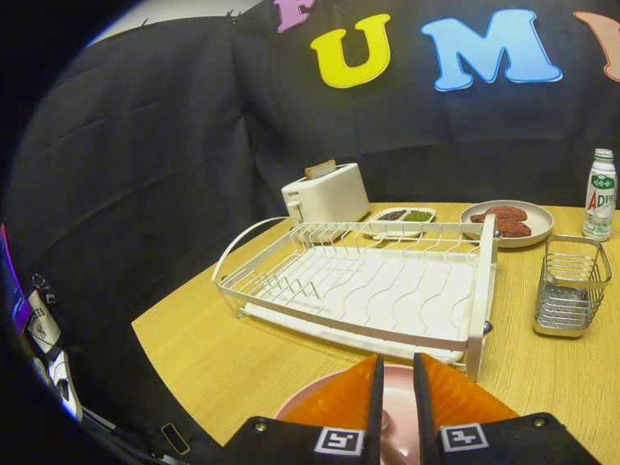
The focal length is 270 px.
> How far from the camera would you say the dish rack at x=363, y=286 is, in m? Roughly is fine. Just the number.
0.38
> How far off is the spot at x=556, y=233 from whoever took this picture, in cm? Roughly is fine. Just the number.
36
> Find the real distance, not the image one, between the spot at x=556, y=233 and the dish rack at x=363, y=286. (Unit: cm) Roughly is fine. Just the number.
40
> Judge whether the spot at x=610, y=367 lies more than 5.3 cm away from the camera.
yes
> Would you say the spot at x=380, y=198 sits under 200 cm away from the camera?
yes
